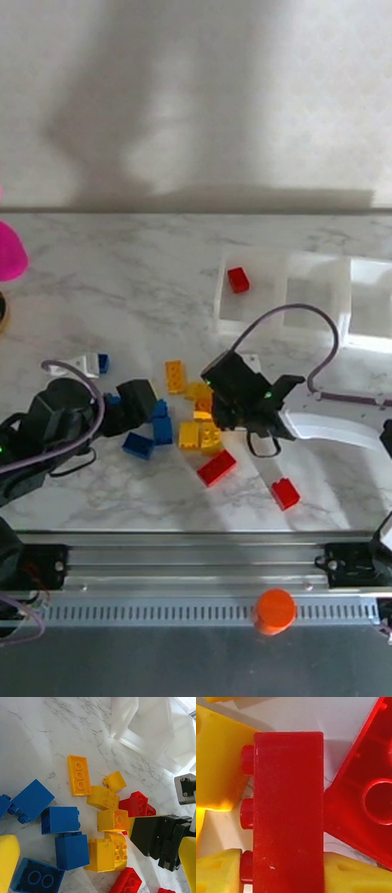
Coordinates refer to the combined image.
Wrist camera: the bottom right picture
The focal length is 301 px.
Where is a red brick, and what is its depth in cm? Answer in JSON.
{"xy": [287, 810], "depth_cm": 7.8}
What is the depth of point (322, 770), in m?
0.078
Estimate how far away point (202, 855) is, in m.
0.116
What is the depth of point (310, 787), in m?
0.078
